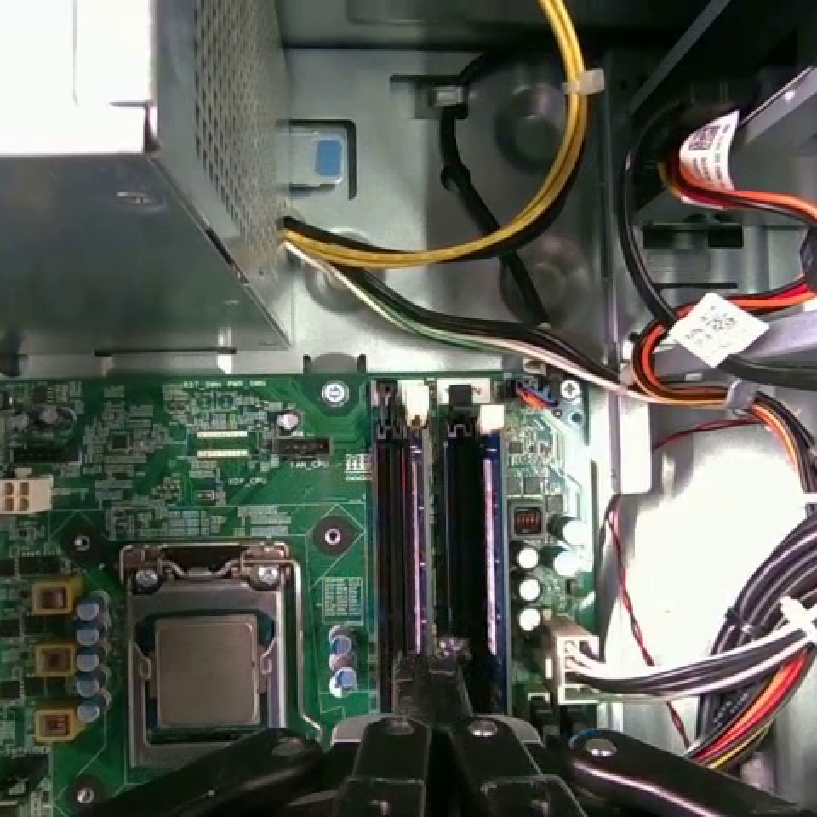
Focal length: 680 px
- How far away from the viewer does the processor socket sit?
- approximately 197 mm
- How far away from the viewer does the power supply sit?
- approximately 68 mm
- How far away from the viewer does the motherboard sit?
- approximately 205 mm
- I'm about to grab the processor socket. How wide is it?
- approximately 31 mm
